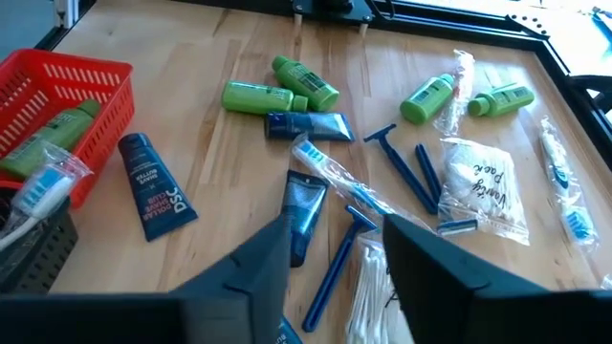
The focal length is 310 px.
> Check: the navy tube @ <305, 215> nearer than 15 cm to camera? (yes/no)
No.
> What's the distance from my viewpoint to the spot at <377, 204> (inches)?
12.2
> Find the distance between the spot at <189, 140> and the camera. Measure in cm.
33.6
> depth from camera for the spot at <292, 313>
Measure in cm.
25.2
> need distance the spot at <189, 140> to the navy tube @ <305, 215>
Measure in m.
0.157
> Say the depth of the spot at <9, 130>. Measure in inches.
11.5
